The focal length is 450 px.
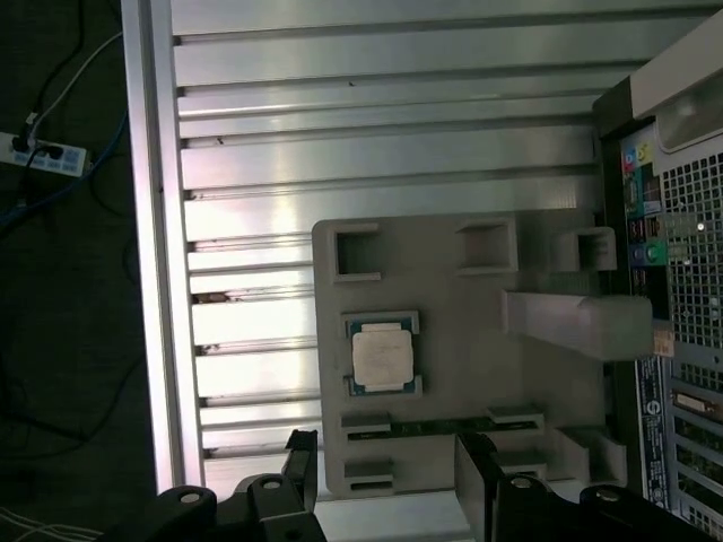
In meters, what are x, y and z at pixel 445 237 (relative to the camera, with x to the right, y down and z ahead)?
(0.063, -0.029, 0.336)

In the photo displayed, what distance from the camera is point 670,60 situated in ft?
0.835

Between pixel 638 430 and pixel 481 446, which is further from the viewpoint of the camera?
pixel 638 430

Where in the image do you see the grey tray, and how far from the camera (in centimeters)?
(452,328), 33.7 centimeters

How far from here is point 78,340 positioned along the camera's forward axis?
114.1 centimetres

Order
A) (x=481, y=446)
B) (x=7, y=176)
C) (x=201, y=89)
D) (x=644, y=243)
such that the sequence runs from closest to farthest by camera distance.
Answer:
(x=481, y=446) → (x=644, y=243) → (x=201, y=89) → (x=7, y=176)

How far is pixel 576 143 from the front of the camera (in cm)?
34.5

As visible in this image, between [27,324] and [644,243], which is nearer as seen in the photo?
[644,243]

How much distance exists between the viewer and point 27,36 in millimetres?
1133

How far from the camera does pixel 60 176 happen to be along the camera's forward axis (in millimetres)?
1125

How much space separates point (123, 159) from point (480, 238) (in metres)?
1.096

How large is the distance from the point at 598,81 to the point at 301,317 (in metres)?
0.295

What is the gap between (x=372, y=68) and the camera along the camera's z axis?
0.342 meters

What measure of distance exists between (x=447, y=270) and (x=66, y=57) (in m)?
1.276

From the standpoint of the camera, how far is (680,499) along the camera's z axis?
0.320 m

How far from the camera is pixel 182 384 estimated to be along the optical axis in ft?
1.105

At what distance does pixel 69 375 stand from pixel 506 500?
1323mm

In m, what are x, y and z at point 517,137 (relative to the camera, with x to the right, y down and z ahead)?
(0.121, -0.108, 0.344)
